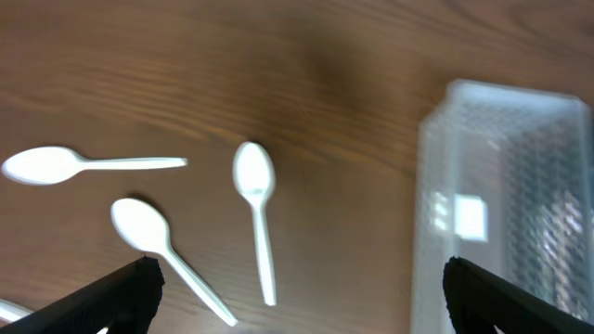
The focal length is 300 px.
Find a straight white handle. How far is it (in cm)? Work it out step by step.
Location: (155, 162)
Opposite edges: (83, 166), (185, 161)
Size in pixels = √((185 − 83)² + (166 − 161)²) = 102 px
True size ≈ 10.7 cm
Depth = focal length × true size / size in pixels = 300 × 10.7 / 102 = 31.5 cm
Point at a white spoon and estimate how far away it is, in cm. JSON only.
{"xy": [252, 162], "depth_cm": 32.7}
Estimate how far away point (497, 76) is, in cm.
37.8
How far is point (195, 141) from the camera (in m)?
0.333
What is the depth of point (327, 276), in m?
0.319
